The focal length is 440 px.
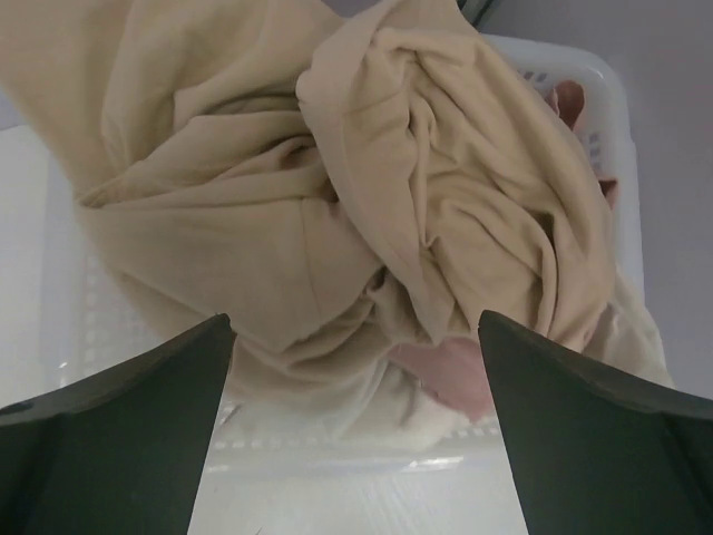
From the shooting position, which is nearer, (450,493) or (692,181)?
(692,181)

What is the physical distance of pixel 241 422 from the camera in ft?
0.805

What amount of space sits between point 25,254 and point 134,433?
32.1 cm

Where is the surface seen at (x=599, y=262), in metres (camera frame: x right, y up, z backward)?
(0.112, 0.004, -0.202)

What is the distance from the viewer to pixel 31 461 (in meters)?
0.059

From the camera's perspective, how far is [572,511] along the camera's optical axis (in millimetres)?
87

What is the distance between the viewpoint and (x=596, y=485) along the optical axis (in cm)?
7.8

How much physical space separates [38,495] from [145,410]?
1.13 inches

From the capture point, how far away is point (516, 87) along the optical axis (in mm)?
188

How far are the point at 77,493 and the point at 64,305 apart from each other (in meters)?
0.204

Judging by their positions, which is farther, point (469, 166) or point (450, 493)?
point (450, 493)

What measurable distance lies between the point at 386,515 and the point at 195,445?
286 mm

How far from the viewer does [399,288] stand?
19.0 cm

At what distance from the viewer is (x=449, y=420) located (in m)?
0.248

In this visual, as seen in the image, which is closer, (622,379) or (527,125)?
(622,379)

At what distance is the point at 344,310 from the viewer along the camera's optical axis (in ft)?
0.616

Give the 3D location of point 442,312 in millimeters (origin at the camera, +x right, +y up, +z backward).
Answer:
(38, -19, -200)
